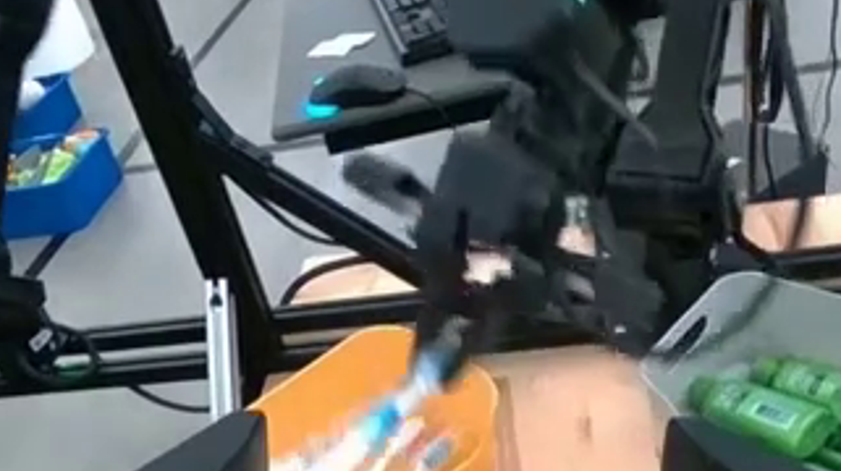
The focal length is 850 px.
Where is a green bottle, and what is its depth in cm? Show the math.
Pixel: (789, 422)
Edge pixels: (691, 394), (825, 437)
Size in pixels = sqrt((825 - 691)**2 + (437 - 394)**2) = 141 px
True size ~ 9.5 cm
Depth = focal length * true size / size in pixels = 850 * 9.5 / 141 = 57.3 cm
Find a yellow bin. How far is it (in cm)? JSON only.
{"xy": [360, 370], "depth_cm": 64.9}
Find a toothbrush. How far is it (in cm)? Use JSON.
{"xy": [441, 448], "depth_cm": 61.7}
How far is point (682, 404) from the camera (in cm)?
59.9
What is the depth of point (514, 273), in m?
0.433
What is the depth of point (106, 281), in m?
2.820
